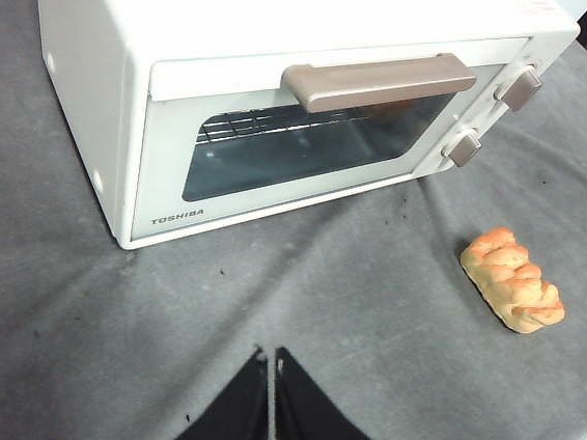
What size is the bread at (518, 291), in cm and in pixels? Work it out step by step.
Physical size ≈ 10.0 cm
Endpoints: (478, 238), (543, 324)
Size in pixels = √((543 - 478)² + (324 - 238)²) = 108 px
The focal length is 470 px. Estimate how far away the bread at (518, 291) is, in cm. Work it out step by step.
Depth = focal length × physical size / size in pixels = 470 × 10.0 / 108 = 43.5 cm
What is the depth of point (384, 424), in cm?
37.7
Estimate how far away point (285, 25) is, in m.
0.25
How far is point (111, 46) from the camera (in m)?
0.23
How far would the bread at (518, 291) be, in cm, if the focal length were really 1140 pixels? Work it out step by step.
Depth = focal length × physical size / size in pixels = 1140 × 10.0 / 108 = 105.6 cm
